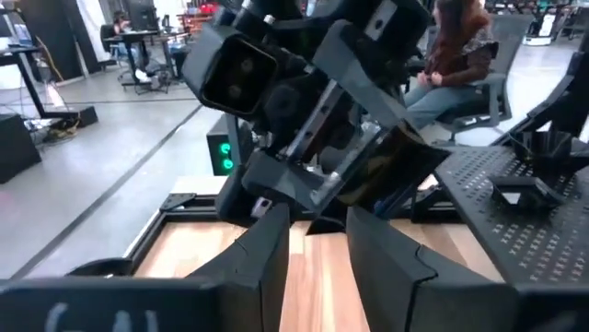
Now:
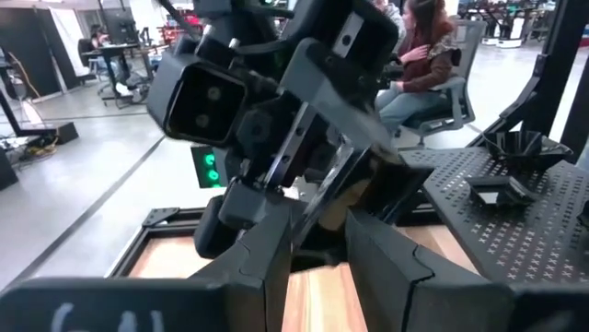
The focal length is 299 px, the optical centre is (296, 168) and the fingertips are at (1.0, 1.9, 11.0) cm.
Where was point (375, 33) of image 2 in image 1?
[407, 19]
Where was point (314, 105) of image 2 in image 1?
[342, 84]
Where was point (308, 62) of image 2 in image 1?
[340, 42]
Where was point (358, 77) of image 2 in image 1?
[386, 62]
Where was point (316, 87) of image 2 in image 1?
[345, 67]
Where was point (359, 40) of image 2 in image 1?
[391, 25]
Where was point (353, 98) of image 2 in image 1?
[380, 81]
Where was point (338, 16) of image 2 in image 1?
[372, 3]
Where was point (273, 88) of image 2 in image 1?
[302, 66]
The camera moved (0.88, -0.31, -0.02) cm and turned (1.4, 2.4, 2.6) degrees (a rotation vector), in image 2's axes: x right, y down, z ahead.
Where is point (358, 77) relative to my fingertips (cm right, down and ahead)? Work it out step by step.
Same point in image 1: (386, 62)
Lens distortion: small
Without the rotation = (386, 62) rotated by (-1.4, -2.4, -2.6) degrees = (367, 68)
Shift in x = 367 - 358 = 9 px, too small to triangulate
Estimated depth ≈ 17.4 cm
Right of the camera = (x - centre x) * depth / focal length = (358 - 296) * 17.4 / 299 = 3.6 cm
Down from the camera = (y - centre y) * depth / focal length = (77 - 168) * 17.4 / 299 = -5.3 cm
Offset = (right, down, depth) - fingertips = (3.6, -5.3, 17.4) - (1.0, 1.9, 11.0) = (2.6, -7.2, 6.4) cm
Is that point where the fingertips would close? no
